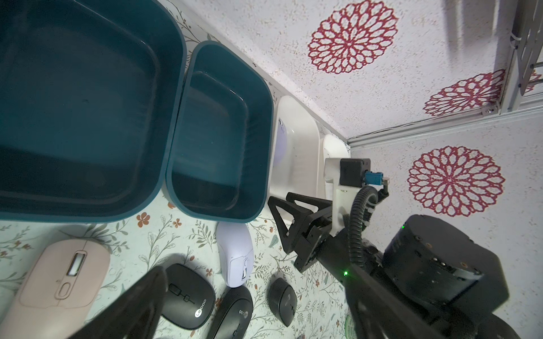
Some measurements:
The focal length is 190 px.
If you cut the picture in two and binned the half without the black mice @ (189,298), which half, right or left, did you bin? Right.
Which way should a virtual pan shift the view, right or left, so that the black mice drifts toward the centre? Left.
